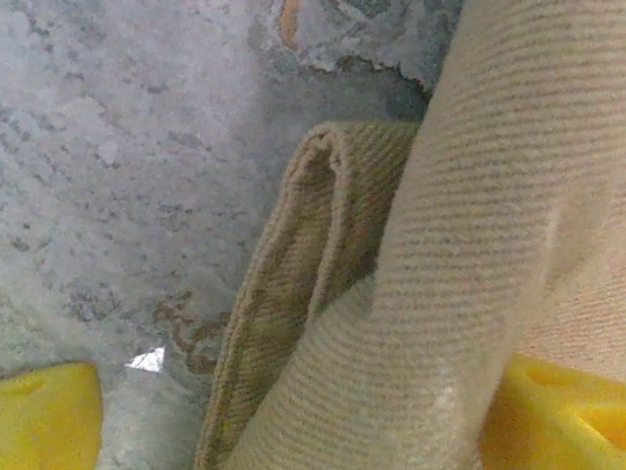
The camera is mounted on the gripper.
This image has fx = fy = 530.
Please find the distance between the tan cloth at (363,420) and the gripper's fingertips. Answer in cm. Answer in a sentence.

The tan cloth lies roughly 2.8 cm from the fingertips.

